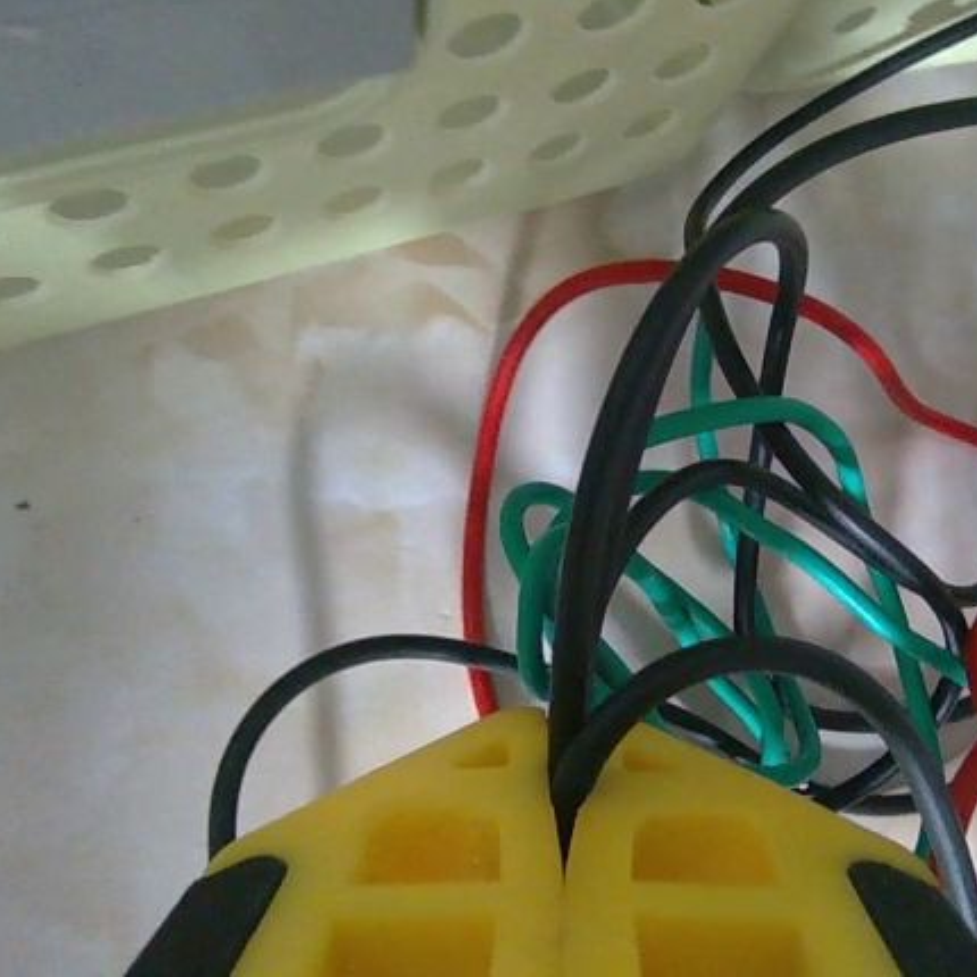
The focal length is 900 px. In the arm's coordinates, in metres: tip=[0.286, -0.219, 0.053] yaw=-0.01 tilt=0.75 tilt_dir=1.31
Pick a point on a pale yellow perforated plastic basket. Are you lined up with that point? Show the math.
Pale yellow perforated plastic basket: pixel (596, 21)
Where the gripper would land if lowered vertically: (502, 741)
Offset right in the image ≈ -0.001 m
Offset up in the image ≈ 0.078 m
Image right, in the arm's axes = (cos(yaw), sin(yaw)) = (cos(-0.01), sin(-0.01)) = (1.000, -0.010)
Image up, in the arm's axes = (-sin(yaw), cos(yaw)) = (0.010, 1.000)
Move = offset right · image right + offset up · image up = -0.001 · (1.000, -0.010) + 0.078 · (0.010, 1.000) = (0.000, 0.078) m
New position = tip + move = (0.286, -0.219) + (0.000, 0.078) = (0.286, -0.141) m
Length of the move = √(0.000² + 0.078²) = 0.078 m
Lined up (within 0.02 m)? 0.078 ≥ 0.02, so no
